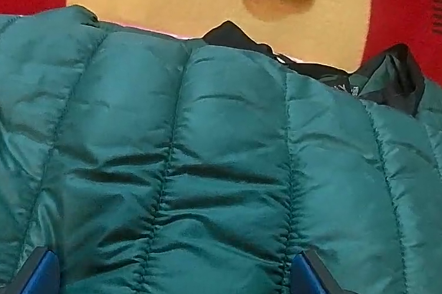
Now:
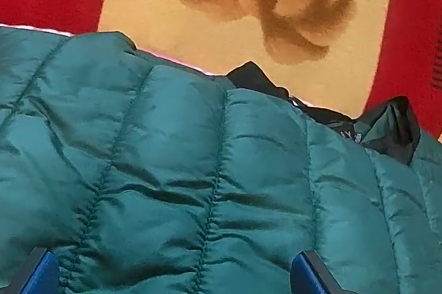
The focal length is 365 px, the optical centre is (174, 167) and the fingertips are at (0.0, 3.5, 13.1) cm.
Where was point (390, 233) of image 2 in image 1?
[391, 195]
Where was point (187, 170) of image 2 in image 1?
[133, 144]
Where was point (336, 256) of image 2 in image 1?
[318, 229]
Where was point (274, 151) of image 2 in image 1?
[241, 111]
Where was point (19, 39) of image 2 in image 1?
out of view
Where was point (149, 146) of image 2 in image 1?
[92, 122]
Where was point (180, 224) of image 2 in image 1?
[123, 209]
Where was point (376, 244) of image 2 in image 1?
[371, 210]
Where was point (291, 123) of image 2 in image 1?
[265, 76]
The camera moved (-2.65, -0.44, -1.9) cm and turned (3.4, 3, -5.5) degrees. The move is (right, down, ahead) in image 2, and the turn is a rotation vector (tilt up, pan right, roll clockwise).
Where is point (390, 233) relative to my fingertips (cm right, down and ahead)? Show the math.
Same point in image 1: (391, 195)
Lens distortion: too large to triangulate
Estimated depth ≈ 16.3 cm
Right of the camera ≈ 11.2 cm
Down from the camera ≈ 3.4 cm
From the fingertips = (right, down, depth) − fingertips = (11.2, 3.4, 16.3) − (0.0, 3.5, 13.1) = (11.2, -0.1, 3.2) cm
Would the fingertips close on that exact spot? no
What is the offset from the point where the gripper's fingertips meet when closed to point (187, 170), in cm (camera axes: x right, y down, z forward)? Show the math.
Same point in image 1: (133, 144)
Lens distortion: small
Without the rotation = (133, 144) rotated by (-3.4, -3, 5.5) degrees = (115, 161)
Shift in x = 115 − 187 = -72 px
Pixels from centre = 115 − 174 = -59 px
Depth = (focal length × move right − pixels from centre × move ahead) ÷ shift = (365 × (-2.65) − (-59) × (-1.9)) ÷ (-72) = (-967.25 − 112.1) ÷ (-72) = -1079.35 ÷ (-72) = 15.0 cm
Right of the camera = (x − centre x) × depth ÷ focal length = (187 − 174) × 15.0 ÷ 365 = 0.5 cm
Down from the camera = (y − centre y) × depth ÷ focal length = (170 − 167) × 15.0 ÷ 365 = 0.1 cm
From the fingertips = (right, down, depth) − fingertips = (0.5, 0.1, 15.0) − (0.0, 3.5, 13.1) = (0.5, -3.4, 1.9) cm
Would the fingertips close on that exact spot? no
